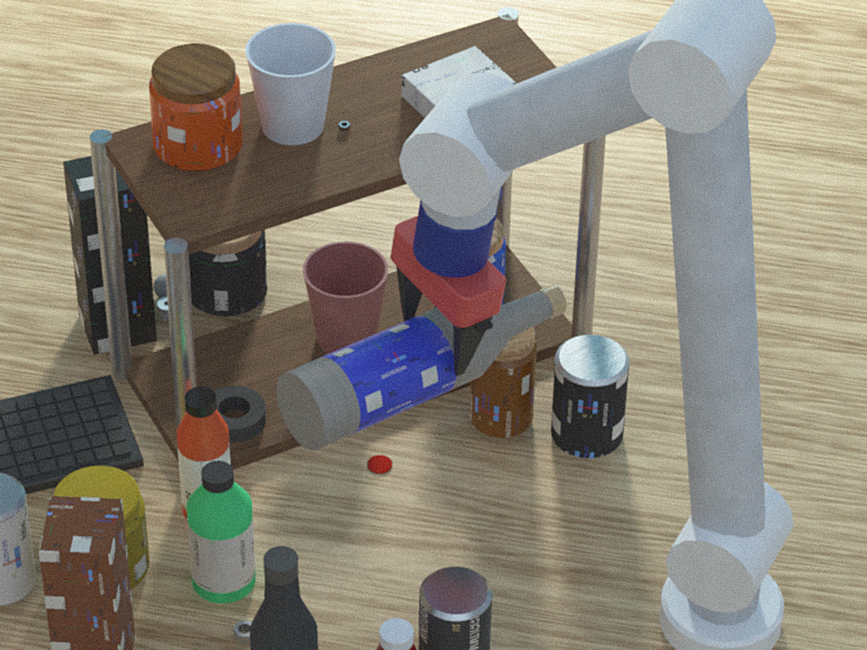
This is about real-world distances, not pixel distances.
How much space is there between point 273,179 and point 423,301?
14.58 inches

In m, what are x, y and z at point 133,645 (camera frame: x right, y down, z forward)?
(-0.282, 0.301, 2.540)

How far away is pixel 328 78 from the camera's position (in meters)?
2.556

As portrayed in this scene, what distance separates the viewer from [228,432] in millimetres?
2601

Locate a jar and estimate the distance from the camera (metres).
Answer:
(506, 389), 2.698 metres

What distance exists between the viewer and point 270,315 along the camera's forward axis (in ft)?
9.388

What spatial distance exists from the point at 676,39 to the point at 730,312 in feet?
0.937

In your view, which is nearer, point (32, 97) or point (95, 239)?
point (95, 239)

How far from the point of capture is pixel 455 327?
8.013 ft

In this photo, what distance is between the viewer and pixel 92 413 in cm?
274.7

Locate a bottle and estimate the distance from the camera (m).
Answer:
[221,537], 2.520 m

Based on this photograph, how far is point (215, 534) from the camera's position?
2.517m

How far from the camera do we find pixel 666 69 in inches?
83.55

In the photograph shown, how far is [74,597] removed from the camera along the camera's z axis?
2415mm

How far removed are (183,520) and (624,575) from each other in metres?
0.437

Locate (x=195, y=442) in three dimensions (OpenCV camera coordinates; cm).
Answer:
(-22.8, 11.2, 258.0)

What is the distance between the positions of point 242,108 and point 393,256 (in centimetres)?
26.9

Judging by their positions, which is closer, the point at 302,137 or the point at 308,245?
the point at 302,137
